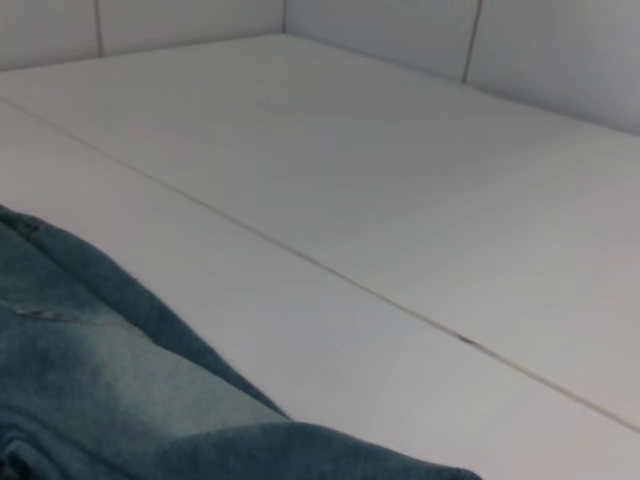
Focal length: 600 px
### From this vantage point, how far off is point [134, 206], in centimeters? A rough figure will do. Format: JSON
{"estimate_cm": 52}

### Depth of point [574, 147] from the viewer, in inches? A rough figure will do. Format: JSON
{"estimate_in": 31}

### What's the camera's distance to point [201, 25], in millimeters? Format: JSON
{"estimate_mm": 1011}

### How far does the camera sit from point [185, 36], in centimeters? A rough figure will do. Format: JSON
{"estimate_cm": 100}

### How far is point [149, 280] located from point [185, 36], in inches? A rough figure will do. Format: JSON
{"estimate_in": 27}

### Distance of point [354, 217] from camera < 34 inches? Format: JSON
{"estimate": true}

